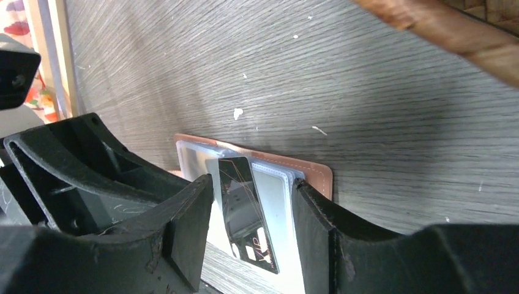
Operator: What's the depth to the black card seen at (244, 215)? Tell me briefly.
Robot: 19.1 cm from the camera.
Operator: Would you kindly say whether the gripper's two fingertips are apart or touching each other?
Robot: Apart
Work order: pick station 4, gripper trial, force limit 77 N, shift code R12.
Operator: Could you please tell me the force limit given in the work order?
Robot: 77 N
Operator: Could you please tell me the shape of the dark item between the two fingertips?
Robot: Rectangular
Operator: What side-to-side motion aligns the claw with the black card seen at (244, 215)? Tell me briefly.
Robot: From here, 0.5 cm left.
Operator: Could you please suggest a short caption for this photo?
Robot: Gripper over a black item on grey wood
